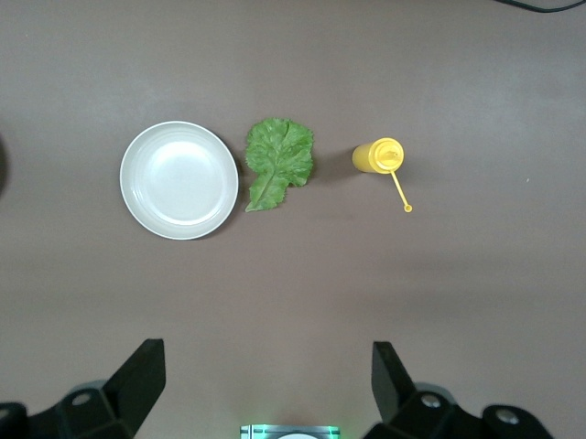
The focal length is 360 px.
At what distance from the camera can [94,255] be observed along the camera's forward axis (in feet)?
2.095

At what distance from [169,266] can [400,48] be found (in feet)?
1.800

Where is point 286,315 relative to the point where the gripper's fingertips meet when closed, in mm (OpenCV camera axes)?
(-6, 117, 492)

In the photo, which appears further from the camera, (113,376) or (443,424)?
(113,376)

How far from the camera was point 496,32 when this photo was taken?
0.576m

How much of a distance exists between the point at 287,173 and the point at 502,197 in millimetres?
381

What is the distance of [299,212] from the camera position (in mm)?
627

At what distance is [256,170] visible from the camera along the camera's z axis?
59.8 centimetres

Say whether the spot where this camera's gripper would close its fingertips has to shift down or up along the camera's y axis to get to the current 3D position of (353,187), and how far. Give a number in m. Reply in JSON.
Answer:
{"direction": "up", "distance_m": 0.119}

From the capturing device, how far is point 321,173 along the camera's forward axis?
24.26 inches

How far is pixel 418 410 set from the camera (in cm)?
10.0

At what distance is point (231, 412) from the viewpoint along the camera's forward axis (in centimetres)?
68.8

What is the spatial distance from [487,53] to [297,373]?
65.8 centimetres

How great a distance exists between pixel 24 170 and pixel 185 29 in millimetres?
373

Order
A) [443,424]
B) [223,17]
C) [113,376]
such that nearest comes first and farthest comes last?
[443,424] → [113,376] → [223,17]

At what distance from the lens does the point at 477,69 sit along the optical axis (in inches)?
23.04

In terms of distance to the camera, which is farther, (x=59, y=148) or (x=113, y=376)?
(x=59, y=148)

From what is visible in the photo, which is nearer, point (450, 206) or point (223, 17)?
point (223, 17)

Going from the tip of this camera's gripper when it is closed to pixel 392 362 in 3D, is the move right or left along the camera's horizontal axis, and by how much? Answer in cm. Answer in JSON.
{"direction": "right", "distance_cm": 4.6}

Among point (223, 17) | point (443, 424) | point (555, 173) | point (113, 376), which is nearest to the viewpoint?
point (443, 424)

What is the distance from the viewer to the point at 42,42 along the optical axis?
0.581m

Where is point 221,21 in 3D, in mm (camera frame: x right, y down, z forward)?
(-121, -327, 575)

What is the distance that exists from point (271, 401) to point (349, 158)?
48.3cm

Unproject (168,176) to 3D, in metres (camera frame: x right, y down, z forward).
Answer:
(-0.218, -0.078, 0.611)

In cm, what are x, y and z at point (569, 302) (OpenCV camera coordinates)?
(50.9, 15.1, 65.0)

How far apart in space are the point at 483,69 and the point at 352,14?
236 mm

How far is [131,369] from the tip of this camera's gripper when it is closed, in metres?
0.062
